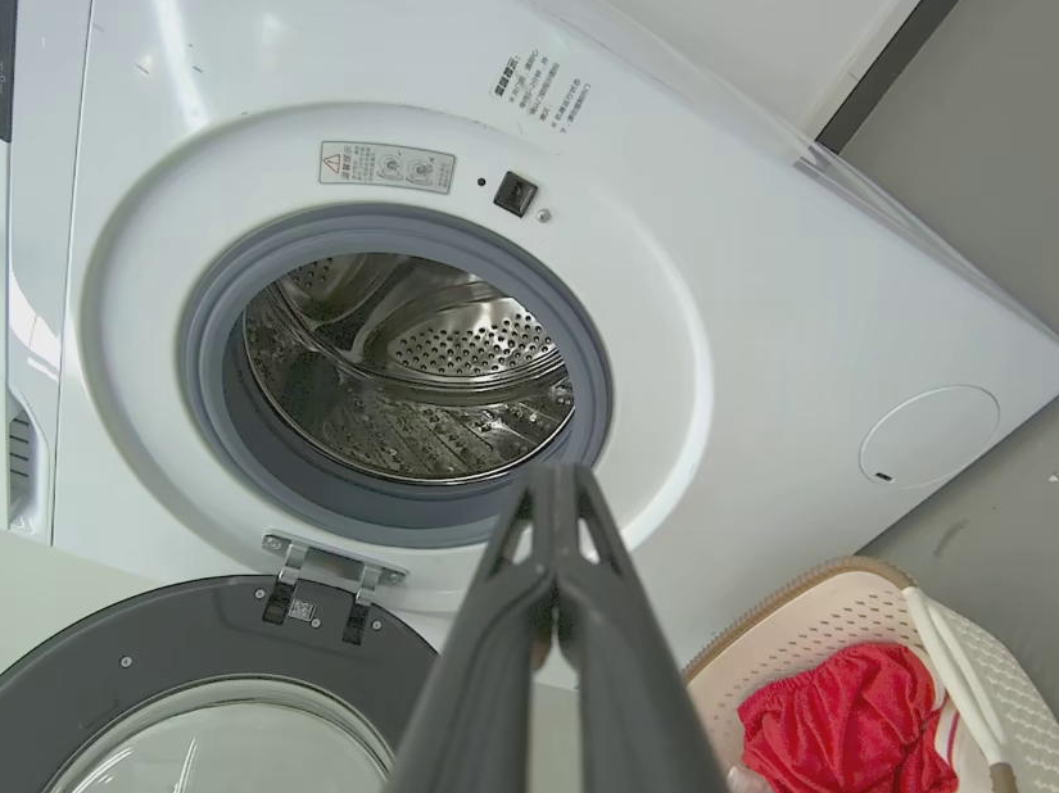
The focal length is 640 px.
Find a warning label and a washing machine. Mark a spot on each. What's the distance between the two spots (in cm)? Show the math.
Warning label: at (358, 162), depth ≈ 39.4 cm
Washing machine: at (216, 297), depth ≈ 45.3 cm
Difference in the image plane ≈ 13.8 cm
Depth difference = 45.3 - 39.4 = 5.9 cm
Total distance = √(difference in the image plane² + depth difference²) = √(13.8² + 5.9²) = 15.0 cm
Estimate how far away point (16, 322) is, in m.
0.46
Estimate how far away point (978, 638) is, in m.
0.43
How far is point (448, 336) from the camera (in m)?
0.91
